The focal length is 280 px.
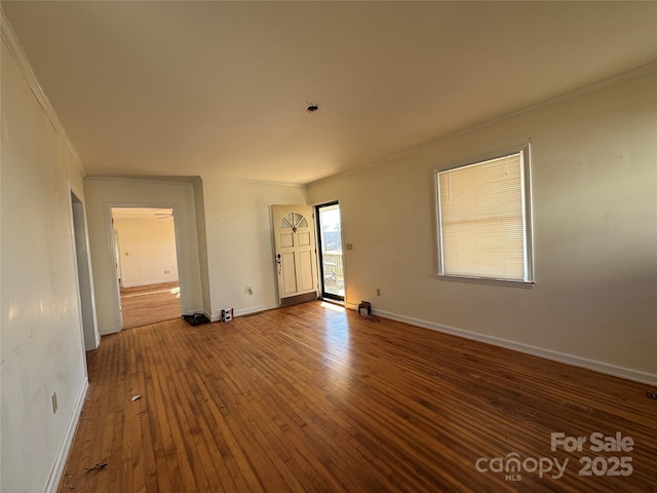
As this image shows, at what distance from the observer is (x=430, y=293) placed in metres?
3.79

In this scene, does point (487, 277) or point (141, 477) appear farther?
point (487, 277)

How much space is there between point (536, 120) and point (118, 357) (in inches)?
214

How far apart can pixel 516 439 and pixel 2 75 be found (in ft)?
11.7

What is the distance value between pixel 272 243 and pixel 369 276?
206 centimetres

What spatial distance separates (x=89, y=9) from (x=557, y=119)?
3.52m

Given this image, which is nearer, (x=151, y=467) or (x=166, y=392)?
(x=151, y=467)

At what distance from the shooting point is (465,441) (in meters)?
1.79

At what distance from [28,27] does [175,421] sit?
2627 millimetres

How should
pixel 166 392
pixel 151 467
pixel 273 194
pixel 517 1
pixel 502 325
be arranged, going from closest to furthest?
pixel 517 1 → pixel 151 467 → pixel 166 392 → pixel 502 325 → pixel 273 194

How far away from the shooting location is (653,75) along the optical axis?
2119mm

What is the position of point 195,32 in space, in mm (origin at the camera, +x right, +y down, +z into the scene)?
(-727, -1171, 1509)

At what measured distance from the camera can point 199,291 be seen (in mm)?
5289

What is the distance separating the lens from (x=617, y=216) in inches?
91.6

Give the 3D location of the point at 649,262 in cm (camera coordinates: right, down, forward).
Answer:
(258, 13, 222)

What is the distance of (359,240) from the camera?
4785mm

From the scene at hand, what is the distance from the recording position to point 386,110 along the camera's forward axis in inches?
101

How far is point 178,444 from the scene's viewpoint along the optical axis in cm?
192

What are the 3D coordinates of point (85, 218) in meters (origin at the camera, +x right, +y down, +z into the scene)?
(-3.45, -0.40, 3.92)

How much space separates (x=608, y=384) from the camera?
2.29 metres

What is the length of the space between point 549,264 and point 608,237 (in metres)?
0.48

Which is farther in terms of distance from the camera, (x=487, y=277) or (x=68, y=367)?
(x=487, y=277)

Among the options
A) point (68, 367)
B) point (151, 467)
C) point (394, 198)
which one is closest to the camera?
point (151, 467)
